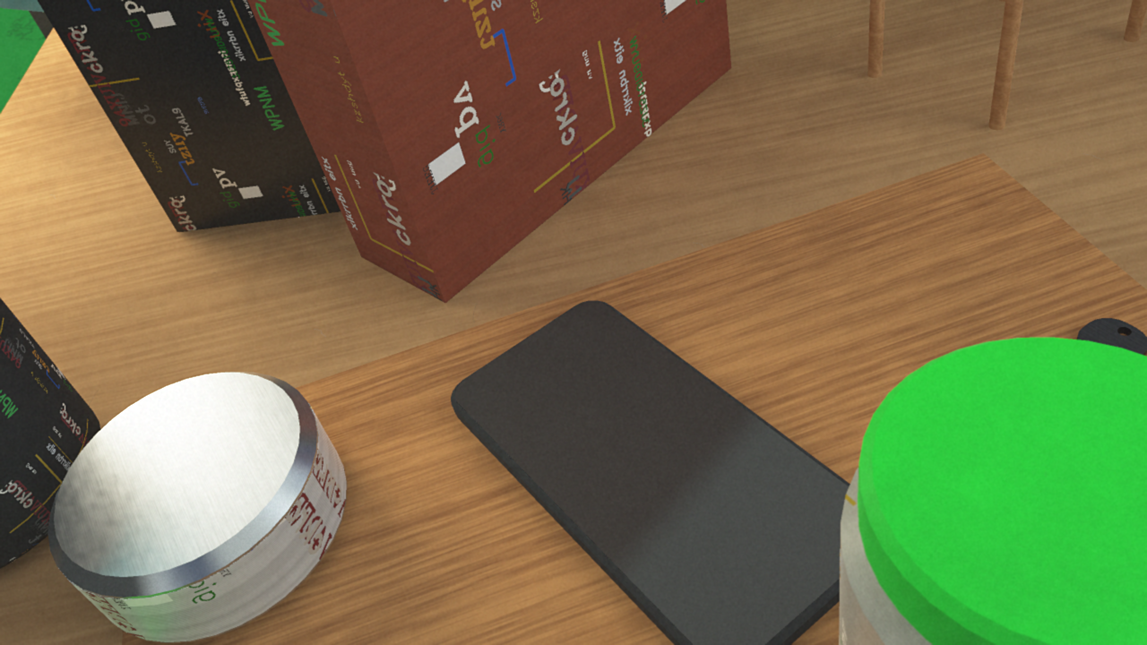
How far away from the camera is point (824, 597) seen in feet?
0.826

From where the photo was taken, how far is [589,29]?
0.380 m

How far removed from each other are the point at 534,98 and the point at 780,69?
147mm

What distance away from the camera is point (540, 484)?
0.295 m

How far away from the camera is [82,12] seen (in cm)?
37.4

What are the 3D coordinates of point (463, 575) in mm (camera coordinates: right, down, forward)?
(-33, 76, 286)

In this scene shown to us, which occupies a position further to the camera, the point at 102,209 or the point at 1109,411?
the point at 102,209

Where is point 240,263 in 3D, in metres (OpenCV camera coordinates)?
(-0.149, -0.026, 0.424)

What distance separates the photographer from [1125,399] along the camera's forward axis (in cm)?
15.6

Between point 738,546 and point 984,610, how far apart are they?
13.4cm

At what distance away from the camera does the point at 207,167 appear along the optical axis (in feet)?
1.391

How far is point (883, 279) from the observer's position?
343mm

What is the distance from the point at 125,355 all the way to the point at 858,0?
39.0 centimetres

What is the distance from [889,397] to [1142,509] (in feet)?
0.135

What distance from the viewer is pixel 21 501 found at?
0.311m

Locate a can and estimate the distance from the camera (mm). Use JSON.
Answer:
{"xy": [199, 507], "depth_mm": 278}

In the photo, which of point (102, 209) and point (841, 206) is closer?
point (841, 206)

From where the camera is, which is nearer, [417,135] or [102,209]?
[417,135]
